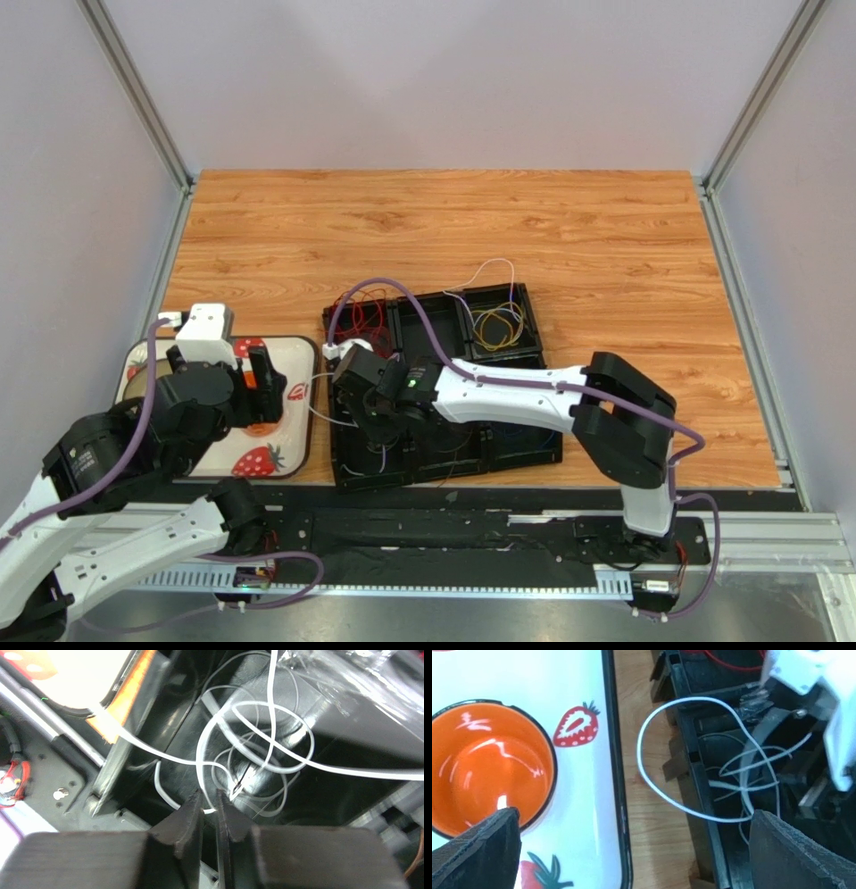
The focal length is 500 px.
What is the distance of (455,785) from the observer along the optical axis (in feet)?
1.195

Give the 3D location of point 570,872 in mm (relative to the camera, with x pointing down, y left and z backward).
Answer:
(78, 55, -379)

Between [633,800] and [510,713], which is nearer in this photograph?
[510,713]

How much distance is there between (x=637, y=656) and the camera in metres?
0.417

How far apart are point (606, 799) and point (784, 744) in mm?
143

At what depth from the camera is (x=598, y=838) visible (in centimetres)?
38.5

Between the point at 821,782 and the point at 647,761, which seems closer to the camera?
the point at 821,782

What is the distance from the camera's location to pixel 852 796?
0.248 metres

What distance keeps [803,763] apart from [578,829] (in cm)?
18.6

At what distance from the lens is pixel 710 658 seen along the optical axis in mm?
418

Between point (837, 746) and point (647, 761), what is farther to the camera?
point (647, 761)

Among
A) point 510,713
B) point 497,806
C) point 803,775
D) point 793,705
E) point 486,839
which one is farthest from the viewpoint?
point 497,806

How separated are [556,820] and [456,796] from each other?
0.075 metres

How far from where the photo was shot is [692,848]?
399mm

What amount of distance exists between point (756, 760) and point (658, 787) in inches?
3.15

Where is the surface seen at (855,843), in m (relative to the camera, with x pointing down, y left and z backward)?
(0.037, -0.106, -0.253)

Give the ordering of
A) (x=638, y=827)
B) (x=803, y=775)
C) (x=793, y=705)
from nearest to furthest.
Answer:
(x=793, y=705) → (x=803, y=775) → (x=638, y=827)

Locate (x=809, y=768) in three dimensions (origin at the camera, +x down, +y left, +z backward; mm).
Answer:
(0, -86, -260)

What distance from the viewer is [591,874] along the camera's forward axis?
1.248 ft

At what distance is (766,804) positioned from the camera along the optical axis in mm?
392

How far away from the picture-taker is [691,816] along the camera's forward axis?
0.388 metres

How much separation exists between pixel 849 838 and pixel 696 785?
0.349 ft
